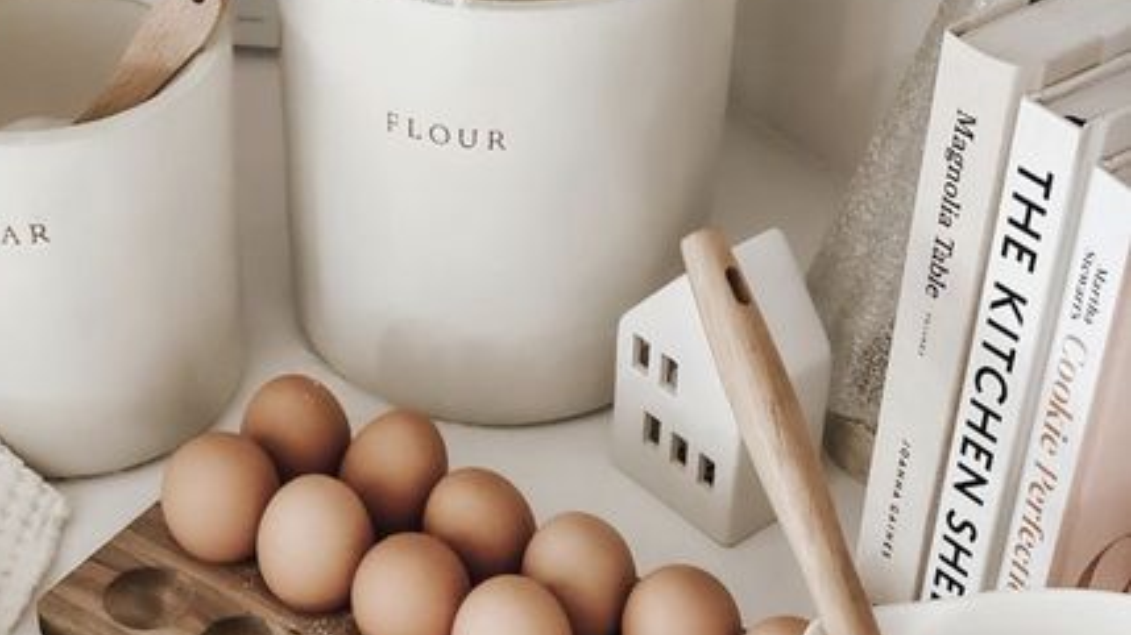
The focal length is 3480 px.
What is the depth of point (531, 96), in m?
1.348
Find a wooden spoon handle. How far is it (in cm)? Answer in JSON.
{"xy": [815, 536], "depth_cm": 122.4}
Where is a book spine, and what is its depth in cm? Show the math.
Position in the image: (937, 312)
Endpoints: (884, 596), (984, 54)
Apparent size = √((984 − 884)² + (596 − 54)²) = 551 px
Real size ≈ 20.3 cm
Depth = focal length × real size / apparent size = 3480 × 20.3 / 551 = 128.2 cm
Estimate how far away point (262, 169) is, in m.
1.626
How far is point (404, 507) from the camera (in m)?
1.395
